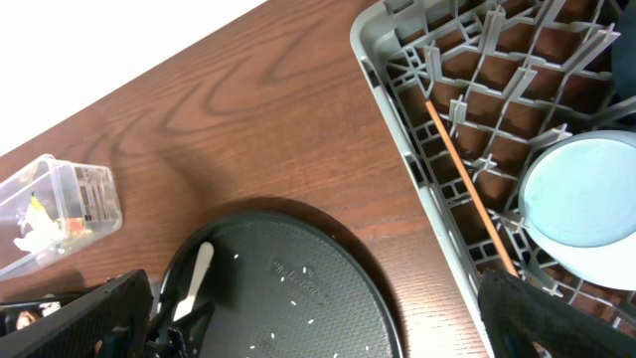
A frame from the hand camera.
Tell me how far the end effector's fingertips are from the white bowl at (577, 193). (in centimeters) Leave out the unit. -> 23.3
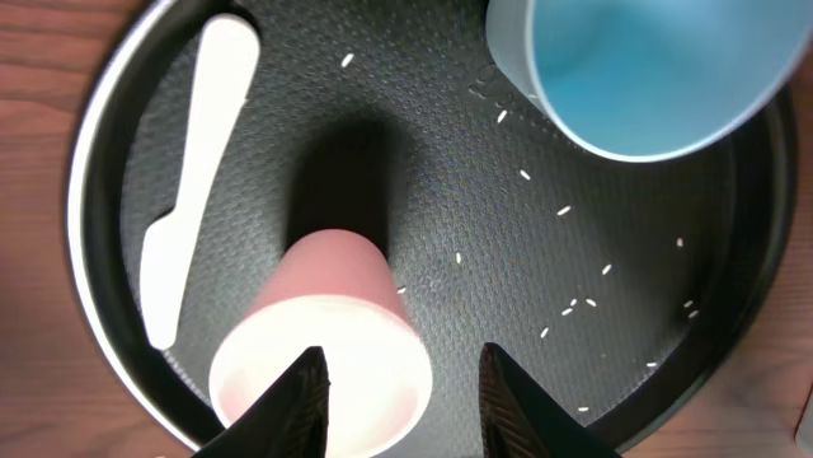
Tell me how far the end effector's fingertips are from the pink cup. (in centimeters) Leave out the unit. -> 4.8
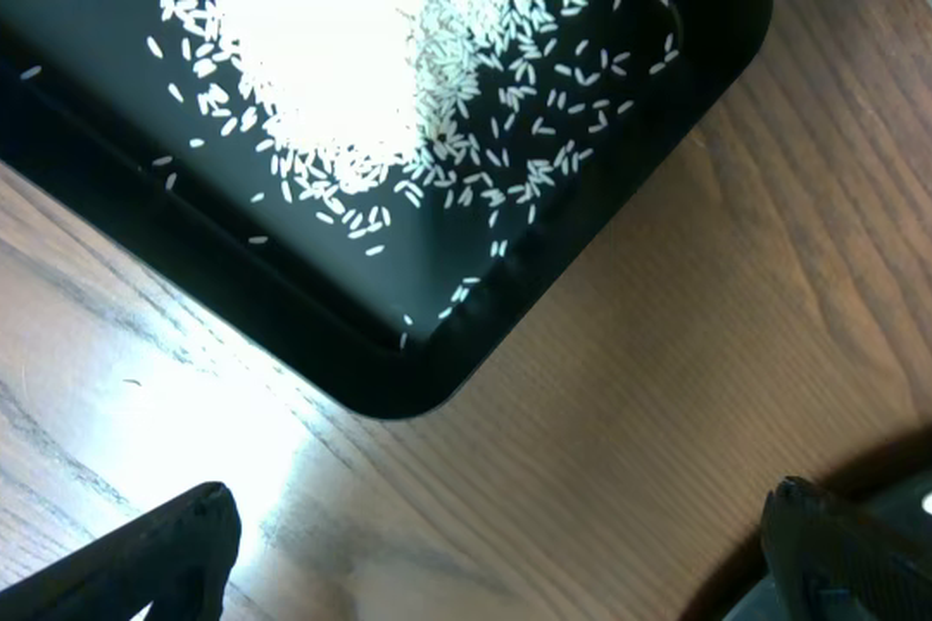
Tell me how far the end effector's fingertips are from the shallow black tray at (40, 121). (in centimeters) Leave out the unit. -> 18.6
